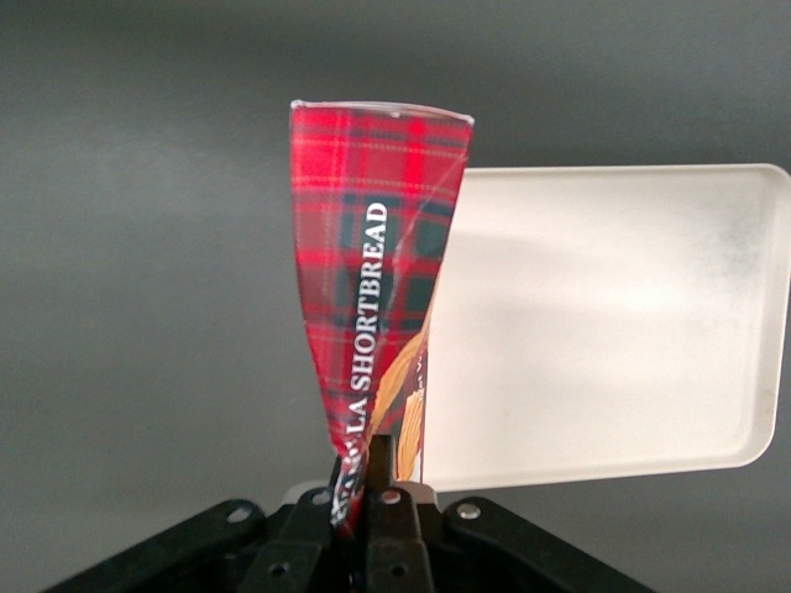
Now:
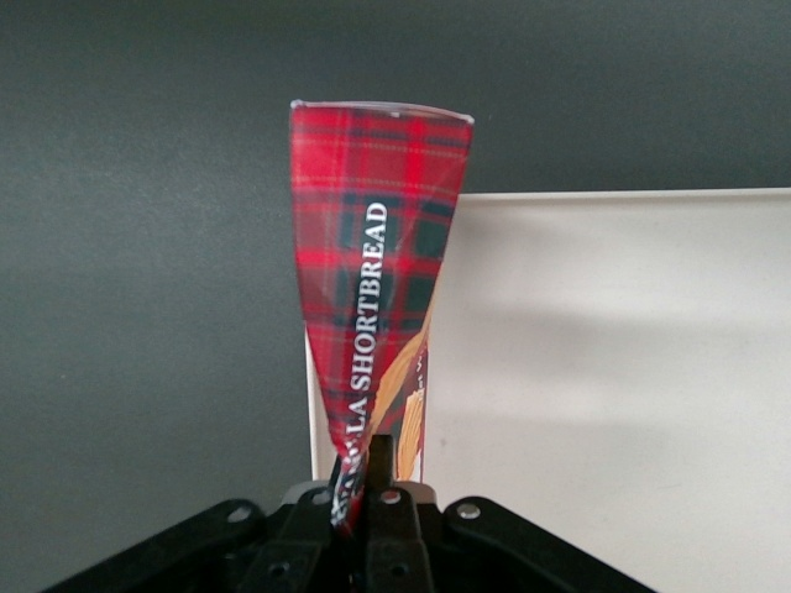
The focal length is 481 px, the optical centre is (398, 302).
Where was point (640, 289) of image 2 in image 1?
[556, 231]
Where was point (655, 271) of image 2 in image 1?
[565, 219]
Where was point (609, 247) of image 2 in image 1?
[536, 203]
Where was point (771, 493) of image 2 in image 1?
[637, 363]
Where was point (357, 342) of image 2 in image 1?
moved
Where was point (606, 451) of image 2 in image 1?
[534, 337]
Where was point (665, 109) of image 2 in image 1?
[571, 114]
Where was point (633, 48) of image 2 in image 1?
[551, 74]
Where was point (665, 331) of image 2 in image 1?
[571, 258]
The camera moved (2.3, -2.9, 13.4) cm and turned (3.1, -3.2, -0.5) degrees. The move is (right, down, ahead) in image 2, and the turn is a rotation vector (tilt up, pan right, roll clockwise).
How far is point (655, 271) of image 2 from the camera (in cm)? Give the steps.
In image 1: (565, 219)
Lens distortion: small
Corrected for the turn = (565, 219) rotated by (-3.1, 3.2, 0.5) degrees = (595, 246)
Parallax in x = 595 - 655 = -60 px
Pixels from centre = 595 - 398 = 197 px
Depth = (focal length * move right - pixels from centre * move ahead) / parallax = (481 * 2.3 - 197 * 13.4) / (-60) = (1106.3 - 2639.8) / (-60) = -1533.5 / (-60) = 25.6 cm
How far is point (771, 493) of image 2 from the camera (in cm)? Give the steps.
In image 1: (637, 363)
Lens distortion: small
Corrected for the turn = (637, 363) rotated by (-3.1, 3.2, 0.5) degrees = (673, 394)
Parallax in y = 394 - 493 = -99 px
Pixels from centre = 394 - 302 = 92 px
Depth = (focal length * move down - pixels from centre * move ahead) / parallax = (481 * (-2.9) - 92 * 13.4) / (-99) = (-1394.9 - 1232.8) / (-99) = -2627.7 / (-99) = 26.5 cm
